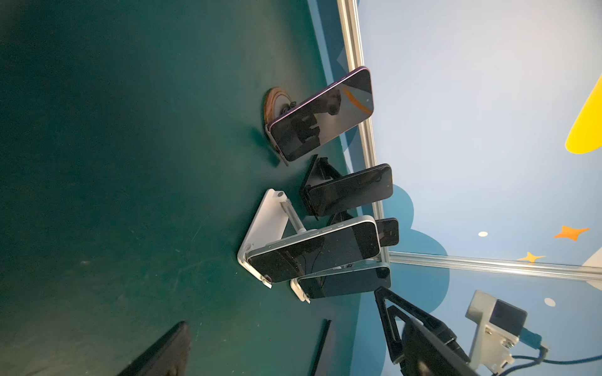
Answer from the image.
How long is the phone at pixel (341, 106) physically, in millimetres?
Best guess, 144mm.
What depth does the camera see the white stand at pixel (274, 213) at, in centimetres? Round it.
29cm or so.
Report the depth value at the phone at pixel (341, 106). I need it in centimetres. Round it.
27cm, roughly.
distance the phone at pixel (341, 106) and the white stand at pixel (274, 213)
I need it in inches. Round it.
It comes to 6in.
